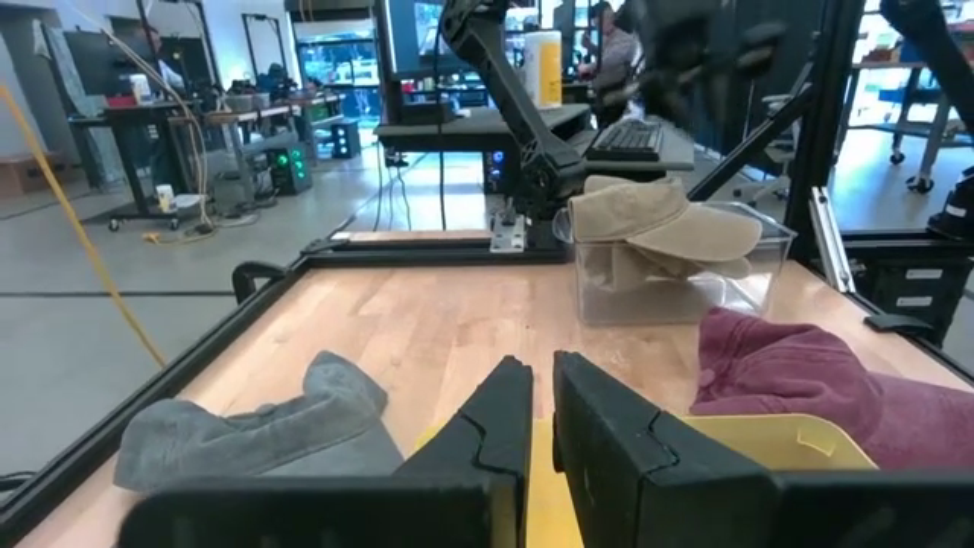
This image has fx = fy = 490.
the brim at (711, 235) camera depth = 19.7 inches.
length estimate for the beige hat at (641, 213) = 7.5 inches.
lens-to-box at (661, 302) distance = 21.6 inches.
